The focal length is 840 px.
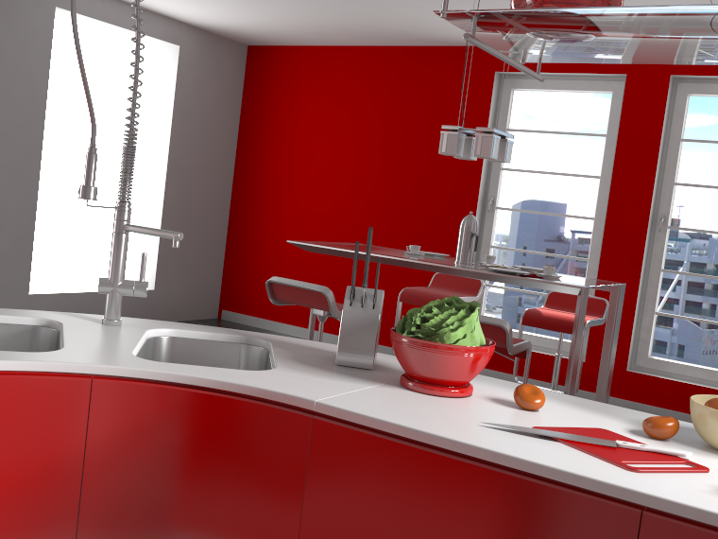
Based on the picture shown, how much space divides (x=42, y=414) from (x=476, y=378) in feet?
3.21

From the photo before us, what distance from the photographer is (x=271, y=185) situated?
7689 mm

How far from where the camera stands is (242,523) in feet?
5.43

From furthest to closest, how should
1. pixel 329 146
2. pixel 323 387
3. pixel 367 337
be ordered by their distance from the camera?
pixel 329 146, pixel 367 337, pixel 323 387

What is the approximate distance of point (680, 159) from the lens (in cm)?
602

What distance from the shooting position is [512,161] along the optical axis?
665cm

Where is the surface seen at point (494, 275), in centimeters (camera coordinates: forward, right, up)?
(415, 66, -3)

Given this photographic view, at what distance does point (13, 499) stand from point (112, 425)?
23 centimetres

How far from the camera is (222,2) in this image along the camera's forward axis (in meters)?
6.11

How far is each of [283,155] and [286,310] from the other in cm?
141

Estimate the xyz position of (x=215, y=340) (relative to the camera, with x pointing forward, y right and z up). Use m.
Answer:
(2.17, -0.37, -0.19)

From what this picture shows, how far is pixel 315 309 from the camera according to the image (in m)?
4.17

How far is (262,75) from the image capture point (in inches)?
305

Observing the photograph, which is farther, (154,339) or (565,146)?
(565,146)

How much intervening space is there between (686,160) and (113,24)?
438cm

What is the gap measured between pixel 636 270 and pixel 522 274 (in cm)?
219

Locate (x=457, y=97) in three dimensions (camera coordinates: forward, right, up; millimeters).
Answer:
(6746, 789, 1375)

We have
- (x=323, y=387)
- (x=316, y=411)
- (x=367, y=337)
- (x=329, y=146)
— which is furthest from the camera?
(x=329, y=146)

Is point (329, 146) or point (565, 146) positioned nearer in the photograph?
point (565, 146)

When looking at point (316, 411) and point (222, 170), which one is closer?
point (316, 411)

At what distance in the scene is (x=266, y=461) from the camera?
1.63 m

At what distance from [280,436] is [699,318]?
5.03 meters

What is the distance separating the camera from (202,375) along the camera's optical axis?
5.47 ft
